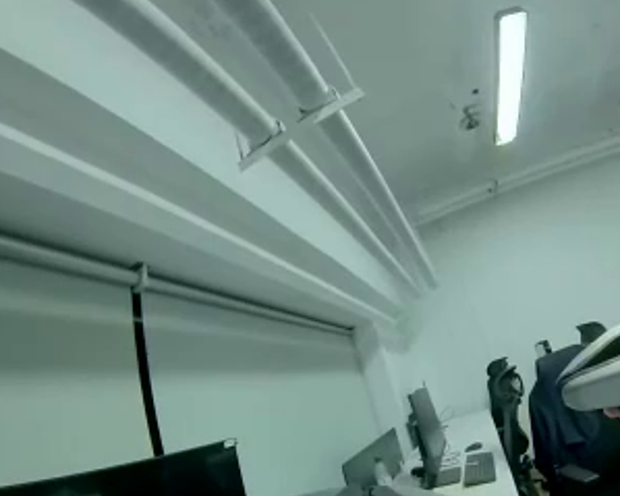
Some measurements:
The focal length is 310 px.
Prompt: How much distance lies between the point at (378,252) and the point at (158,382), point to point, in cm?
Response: 139.3 cm

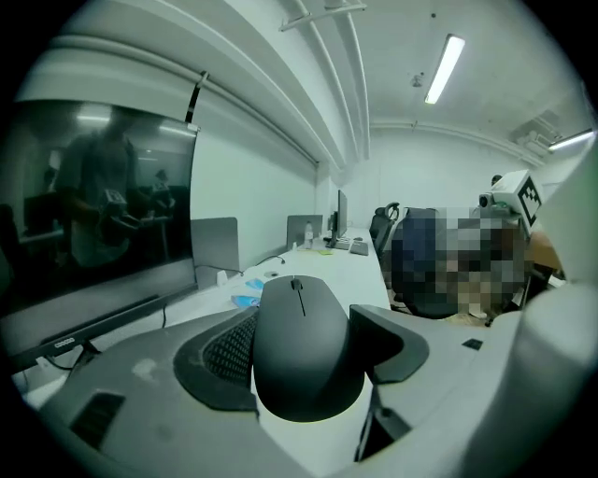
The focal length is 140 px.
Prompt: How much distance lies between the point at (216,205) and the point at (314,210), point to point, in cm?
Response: 154.9 cm

